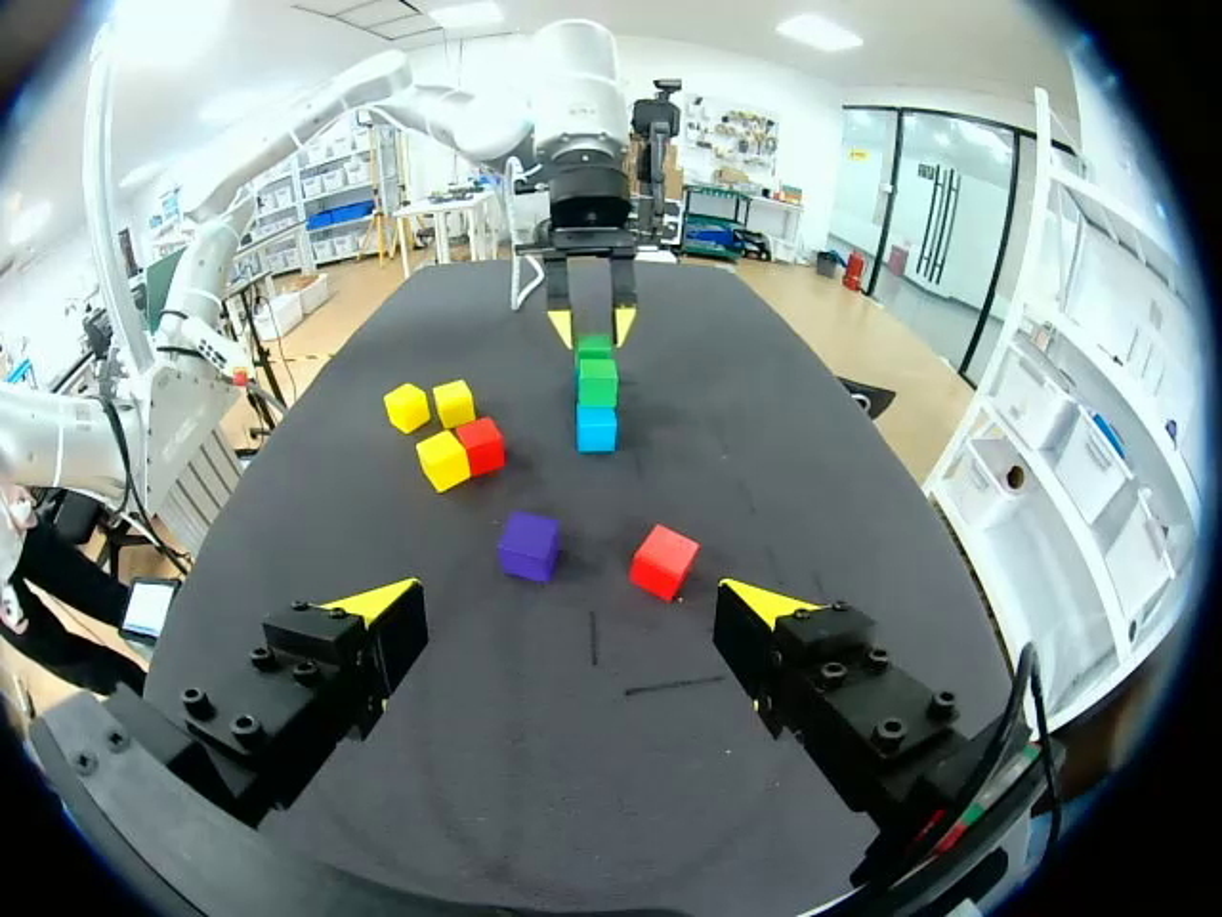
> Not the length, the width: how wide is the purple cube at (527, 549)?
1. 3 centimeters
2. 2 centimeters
1. 3 centimeters
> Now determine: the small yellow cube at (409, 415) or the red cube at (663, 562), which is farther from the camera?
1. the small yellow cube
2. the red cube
1. the small yellow cube
